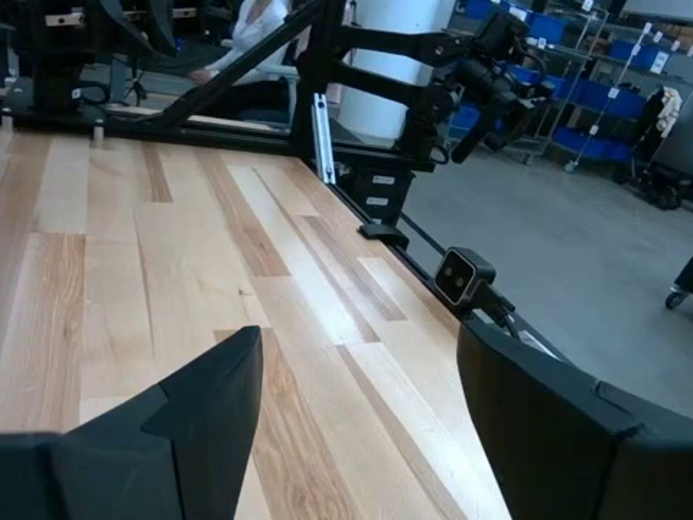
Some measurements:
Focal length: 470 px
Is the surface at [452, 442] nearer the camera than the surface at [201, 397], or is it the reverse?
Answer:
The surface at [201, 397]
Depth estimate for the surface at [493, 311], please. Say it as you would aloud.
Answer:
Forty-four centimetres
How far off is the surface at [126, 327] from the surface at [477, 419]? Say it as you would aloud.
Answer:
Twenty-nine centimetres
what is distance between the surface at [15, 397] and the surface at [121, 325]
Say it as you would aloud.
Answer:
Eight centimetres
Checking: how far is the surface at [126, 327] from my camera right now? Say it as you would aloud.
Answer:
Thirty-two centimetres
